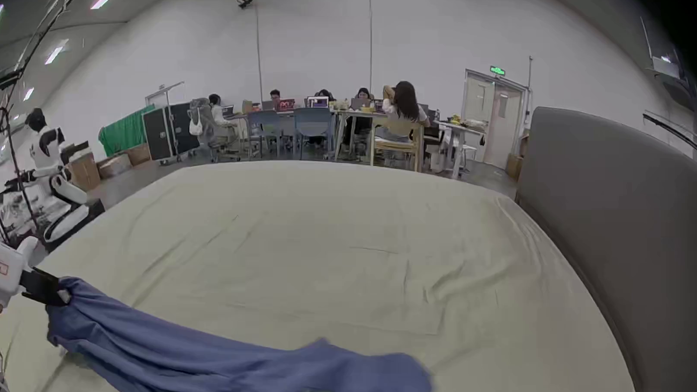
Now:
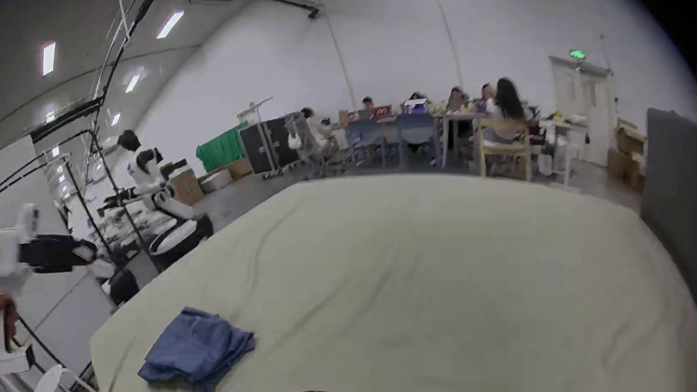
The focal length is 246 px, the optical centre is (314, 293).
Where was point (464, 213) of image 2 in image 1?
[316, 190]
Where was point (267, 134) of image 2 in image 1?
[170, 119]
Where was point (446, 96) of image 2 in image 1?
[352, 95]
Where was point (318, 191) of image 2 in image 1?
[198, 175]
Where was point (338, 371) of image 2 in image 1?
[171, 308]
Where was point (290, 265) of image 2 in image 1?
[154, 235]
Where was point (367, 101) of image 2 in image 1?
[274, 93]
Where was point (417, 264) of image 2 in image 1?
[255, 228]
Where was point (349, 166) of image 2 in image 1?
[245, 155]
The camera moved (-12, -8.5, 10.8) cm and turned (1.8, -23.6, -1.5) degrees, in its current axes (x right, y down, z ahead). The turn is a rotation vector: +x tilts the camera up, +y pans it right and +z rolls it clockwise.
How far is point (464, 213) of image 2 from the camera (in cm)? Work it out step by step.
Same point in image 1: (316, 190)
Lens distortion: too large to triangulate
Depth by eye ≈ 65.7 cm
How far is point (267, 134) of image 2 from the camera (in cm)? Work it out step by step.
Same point in image 1: (170, 119)
Lens distortion: too large to triangulate
Depth by eye ≈ 448.1 cm
